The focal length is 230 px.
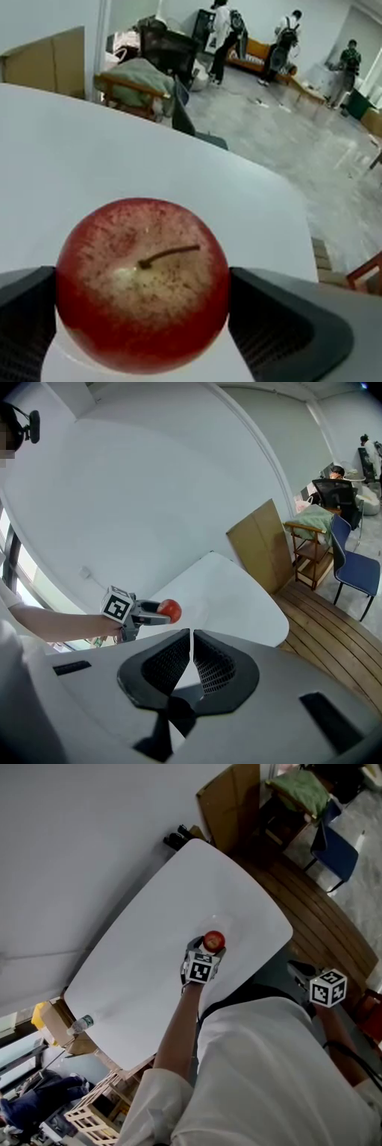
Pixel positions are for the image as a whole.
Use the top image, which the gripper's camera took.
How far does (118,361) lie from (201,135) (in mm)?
1497

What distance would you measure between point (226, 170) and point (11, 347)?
312 millimetres

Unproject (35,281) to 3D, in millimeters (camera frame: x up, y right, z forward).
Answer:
(-31, -48, 60)

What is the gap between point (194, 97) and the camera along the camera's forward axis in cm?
295.3

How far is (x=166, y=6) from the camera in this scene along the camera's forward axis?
365.0 centimetres

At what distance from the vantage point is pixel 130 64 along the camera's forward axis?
3.633ft

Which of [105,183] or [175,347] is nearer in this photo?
[175,347]

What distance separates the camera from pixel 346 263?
1.88 m

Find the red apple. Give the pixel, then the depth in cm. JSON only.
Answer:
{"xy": [144, 284], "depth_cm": 6.6}

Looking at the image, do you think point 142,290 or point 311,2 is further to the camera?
point 311,2

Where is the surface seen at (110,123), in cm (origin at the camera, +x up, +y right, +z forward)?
(10.4, -12.1, 32.2)

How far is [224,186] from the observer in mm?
306

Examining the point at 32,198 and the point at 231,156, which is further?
the point at 231,156

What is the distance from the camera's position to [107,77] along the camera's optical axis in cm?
96.2

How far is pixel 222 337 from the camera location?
0.18m

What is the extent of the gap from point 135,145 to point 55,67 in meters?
0.78

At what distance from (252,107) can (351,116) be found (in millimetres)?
3582

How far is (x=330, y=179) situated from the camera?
9.033ft
